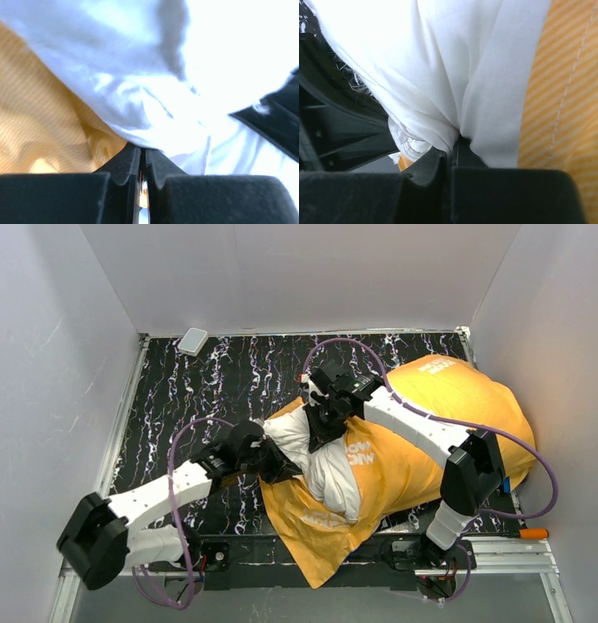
1. The spot at (538, 140) and the spot at (360, 117): which is further from the camera?
The spot at (360, 117).
2. Verify: the spot at (350, 98) has smaller depth from the camera than the spot at (450, 113). Return a boolean.
False
3. The spot at (309, 11) from the spot at (367, 133), distance? No need to be exact.
11 inches.
4. For this image, determine the depth of the spot at (309, 11). No need to be exact.
13 inches.
5. I'd like the distance from the camera to the spot at (367, 133). No need to be exact.
7 inches.
6. So how far away from us is the spot at (324, 56) in this picture? No need to be exact.
6 inches.
